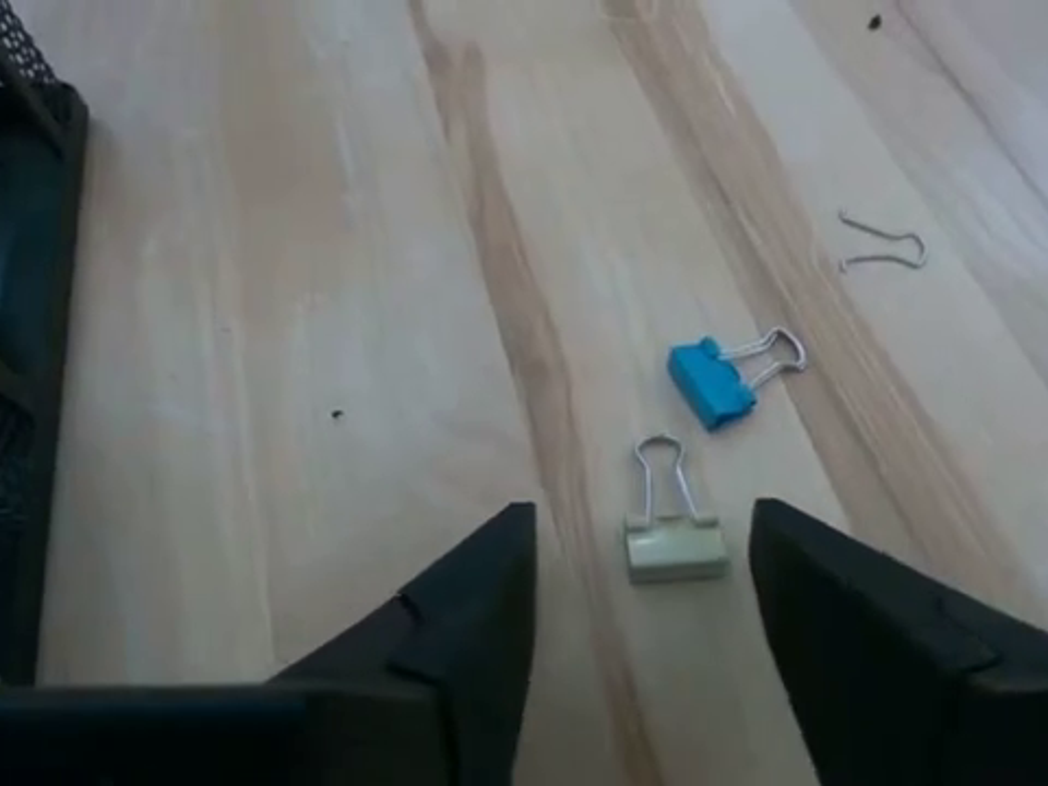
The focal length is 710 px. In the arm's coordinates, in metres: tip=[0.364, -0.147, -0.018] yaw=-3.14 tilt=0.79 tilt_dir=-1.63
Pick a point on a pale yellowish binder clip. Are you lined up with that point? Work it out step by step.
Pale yellowish binder clip: pixel (675, 536)
Where the gripper would land if lowered straight down: (638, 524)
Gap right in the image ≈ 0.005 m
Gap up in the image ≈ -0.002 m
Image right, in the arm's axes = (cos(yaw), sin(yaw)) = (cos(-3.14), sin(-3.14)) = (-1.000, -0.002)
Image up, in the arm's axes = (-sin(yaw), cos(yaw)) = (0.002, -1.000)
Move = gap right * image right + gap up * image up = 0.005 * (-1.000, -0.002) + (-0.002) * (0.002, -1.000) = (-0.005, 0.002) m
Goal = tip + move = (0.364, -0.147) + (-0.005, 0.002) = (0.359, -0.145) m
Length of the move = sqrt((-0.005)^2 + 0.002^2) = 0.005 m
Lined up (within 0.02 m)? 0.005 < 0.02, so yes
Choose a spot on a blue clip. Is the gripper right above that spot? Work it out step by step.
Blue clip: pixel (728, 376)
Where the gripper would land if lowered straight down: (638, 524)
Gap right in the image ≈ 0.019 m
Gap up in the image ≈ 0.030 m
Image right, in the arm's axes = (cos(yaw), sin(yaw)) = (cos(-3.14), sin(-3.14)) = (-1.000, -0.002)
Image up, in the arm's axes = (-sin(yaw), cos(yaw)) = (0.002, -1.000)
Move = gap right * image right + gap up * image up = 0.019 * (-1.000, -0.002) + 0.030 * (0.002, -1.000) = (-0.019, -0.030) m
Goal = tip + move = (0.364, -0.147) + (-0.019, -0.030) = (0.345, -0.177) m
Length of the move = sqrt((-0.019)^2 + (-0.030)^2) = 0.036 m
Lined up (within 0.02 m)? 0.036 >= 0.02, so no
